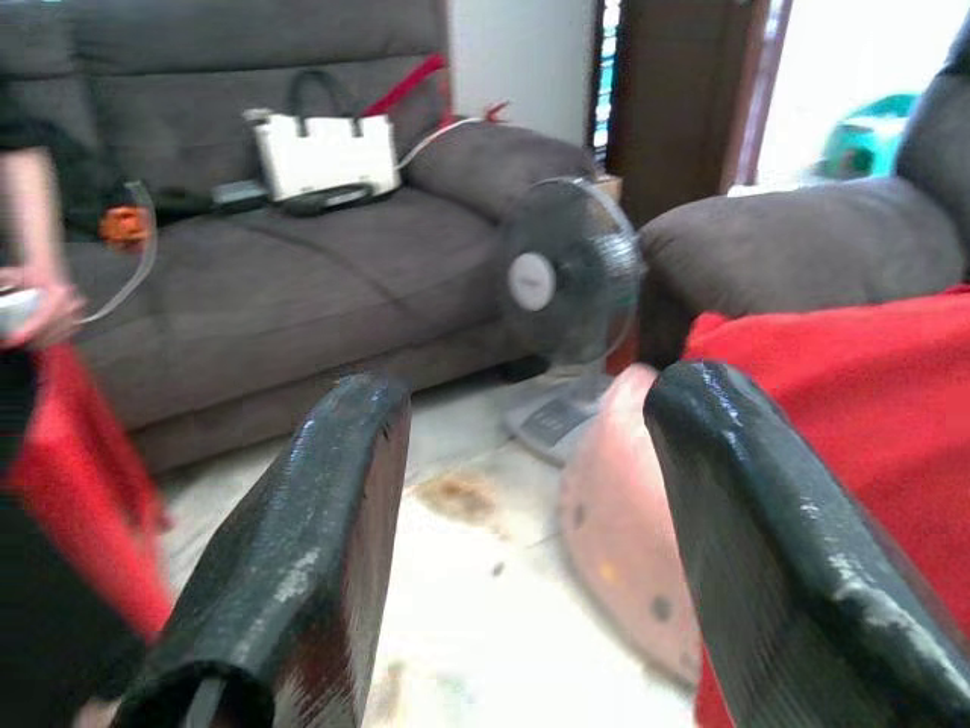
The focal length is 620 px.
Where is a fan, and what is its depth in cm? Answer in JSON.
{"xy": [570, 257], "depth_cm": 107.1}
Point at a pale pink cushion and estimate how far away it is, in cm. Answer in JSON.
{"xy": [617, 527], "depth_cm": 90.5}
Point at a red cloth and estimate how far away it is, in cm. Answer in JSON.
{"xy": [115, 537], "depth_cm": 80.1}
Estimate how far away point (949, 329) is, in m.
0.30
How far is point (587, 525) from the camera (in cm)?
96.6
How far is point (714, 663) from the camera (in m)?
0.08
